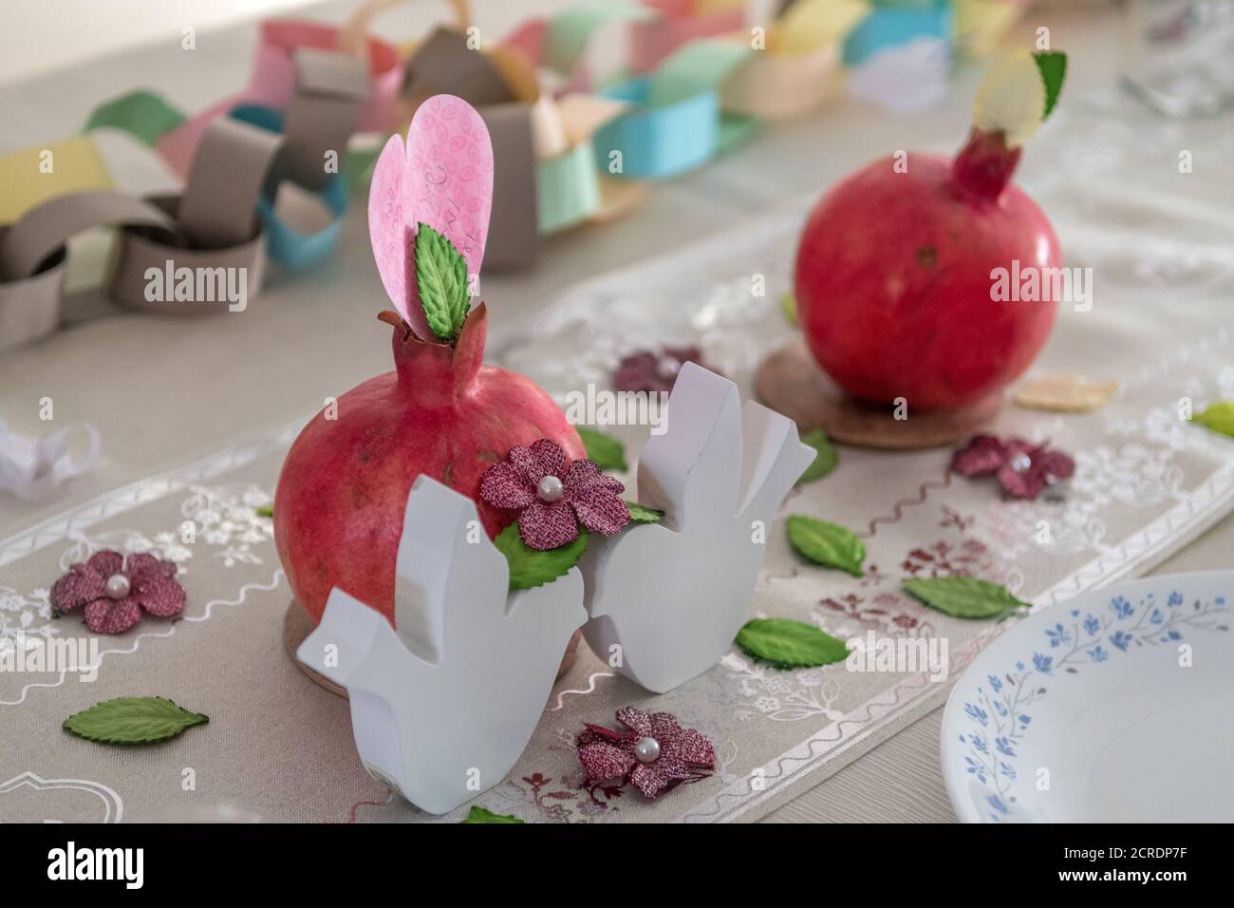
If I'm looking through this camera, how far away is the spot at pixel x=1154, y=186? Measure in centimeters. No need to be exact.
105 centimeters

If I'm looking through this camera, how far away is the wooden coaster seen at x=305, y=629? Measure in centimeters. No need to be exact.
72 centimeters

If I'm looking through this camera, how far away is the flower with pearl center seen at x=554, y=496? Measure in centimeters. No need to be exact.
64 centimeters

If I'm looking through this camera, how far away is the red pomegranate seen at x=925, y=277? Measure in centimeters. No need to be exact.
78 centimeters

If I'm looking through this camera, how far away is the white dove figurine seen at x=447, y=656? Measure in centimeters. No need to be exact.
62 centimeters

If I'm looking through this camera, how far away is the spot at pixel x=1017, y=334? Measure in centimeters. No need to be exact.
80 centimeters

